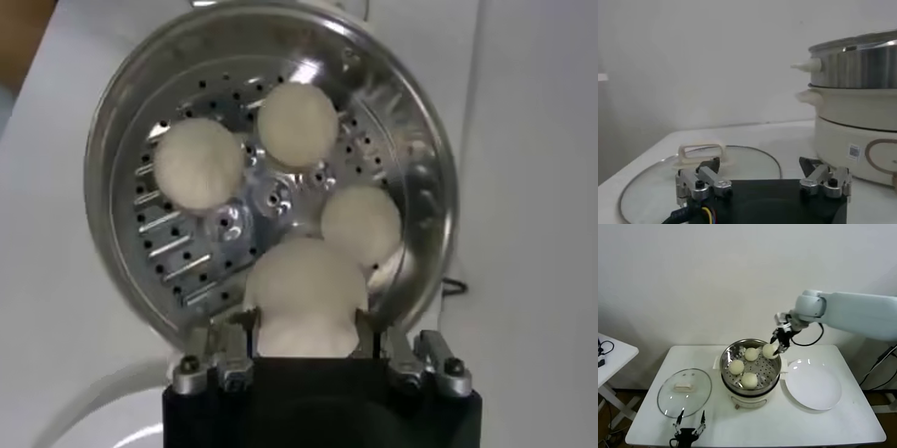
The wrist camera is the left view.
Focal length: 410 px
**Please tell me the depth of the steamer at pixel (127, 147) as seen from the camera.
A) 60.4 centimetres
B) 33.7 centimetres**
B

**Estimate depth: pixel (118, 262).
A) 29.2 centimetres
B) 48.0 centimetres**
A

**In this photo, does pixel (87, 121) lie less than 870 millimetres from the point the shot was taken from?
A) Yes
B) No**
A

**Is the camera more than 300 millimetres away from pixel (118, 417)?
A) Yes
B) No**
A

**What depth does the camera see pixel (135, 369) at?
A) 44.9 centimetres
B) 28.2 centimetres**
A

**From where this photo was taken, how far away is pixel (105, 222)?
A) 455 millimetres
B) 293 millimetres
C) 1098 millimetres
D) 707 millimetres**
B

